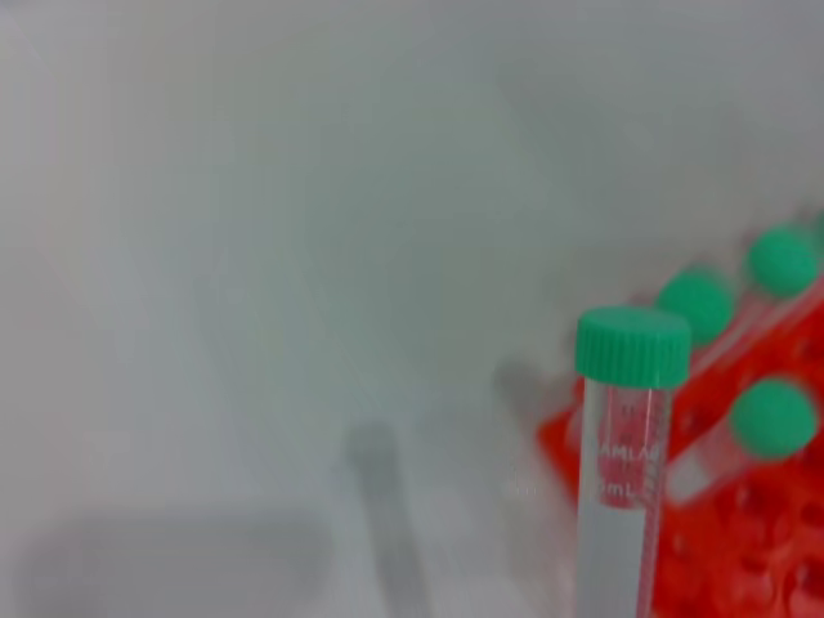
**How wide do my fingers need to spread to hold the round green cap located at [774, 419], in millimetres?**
22 millimetres.

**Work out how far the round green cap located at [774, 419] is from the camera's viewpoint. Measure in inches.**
8.6 inches.

